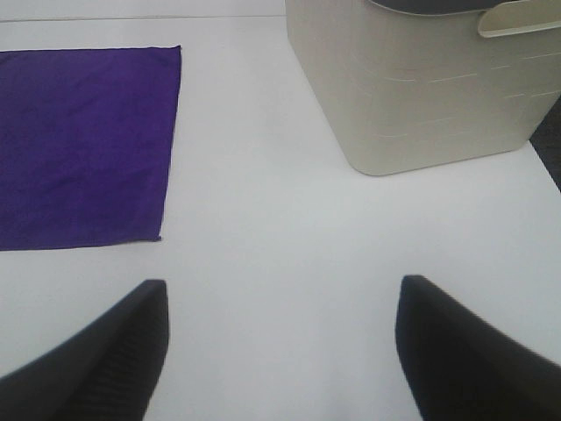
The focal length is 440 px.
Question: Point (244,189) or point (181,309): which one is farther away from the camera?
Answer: point (244,189)

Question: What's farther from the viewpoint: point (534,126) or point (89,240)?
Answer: point (534,126)

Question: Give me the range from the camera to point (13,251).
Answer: 39.1 cm

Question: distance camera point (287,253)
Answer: 39.7 cm

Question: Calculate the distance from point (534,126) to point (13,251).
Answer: 51.7 cm

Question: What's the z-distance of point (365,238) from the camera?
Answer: 41.0 cm

